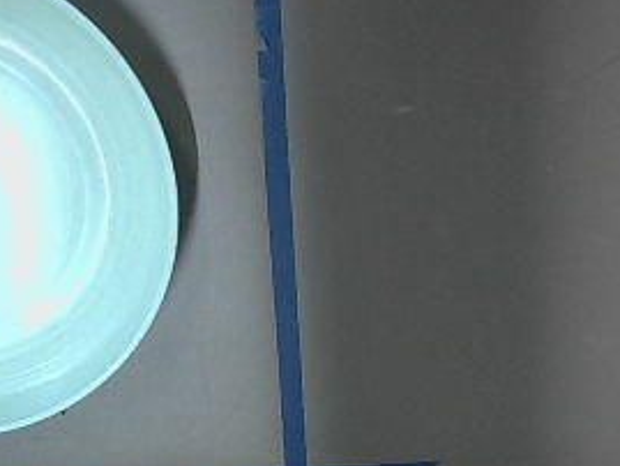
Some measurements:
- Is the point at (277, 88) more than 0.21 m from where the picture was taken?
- yes
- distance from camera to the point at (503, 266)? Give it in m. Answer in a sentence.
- Relative to the camera, the point at (503, 266) sits at a depth of 0.447 m.
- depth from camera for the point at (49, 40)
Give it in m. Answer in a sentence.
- From where the picture was taken, the point at (49, 40) is about 0.395 m away.
